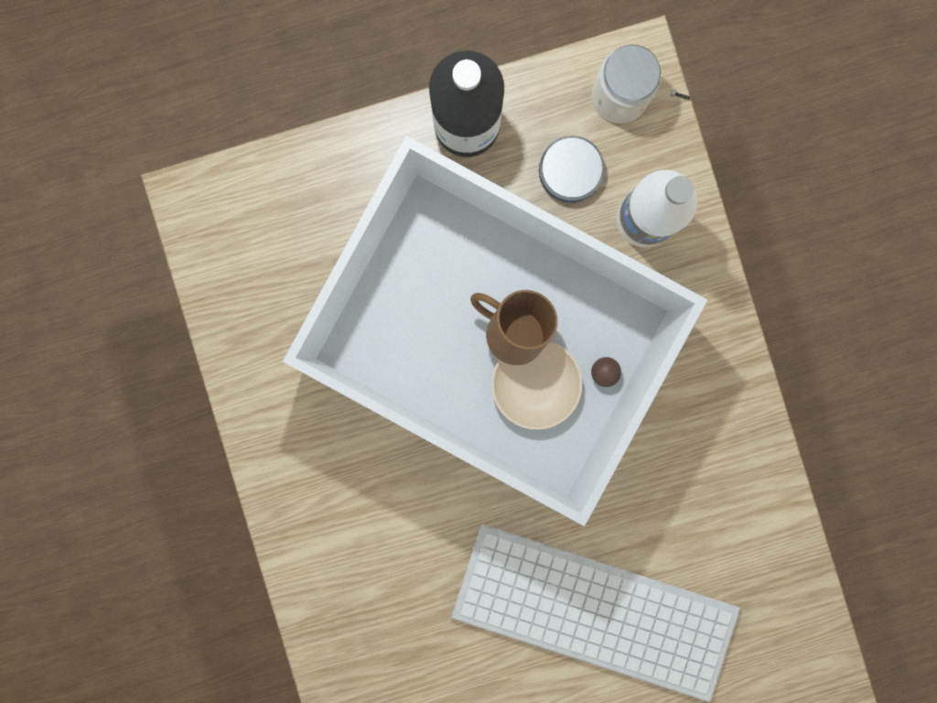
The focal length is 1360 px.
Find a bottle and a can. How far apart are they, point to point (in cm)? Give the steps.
Bottle: at (657, 209), depth ≈ 157.5 cm
Can: at (571, 168), depth ≈ 176.8 cm
Difference in the image plane ≈ 11.2 cm
Depth difference = 176.8 - 157.5 = 19.3 cm
Total distance = √(difference in the image plane² + depth difference²) = √(11.2² + 19.3²) = 22.3 cm
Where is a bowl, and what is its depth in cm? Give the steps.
Location: (538, 388)
Edges: (496, 404), (580, 373)
Apparent span = √((580 - 496)² + (404 - 373)²) = 90 px
Actual span ≈ 11.7 cm
Depth = focal length · actual span / apparent span = 1360 · 11.7 / 90 = 176.8 cm
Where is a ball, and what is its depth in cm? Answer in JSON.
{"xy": [606, 372], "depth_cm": 175.7}
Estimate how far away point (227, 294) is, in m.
1.801
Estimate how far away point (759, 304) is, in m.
2.730
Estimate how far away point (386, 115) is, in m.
1.803
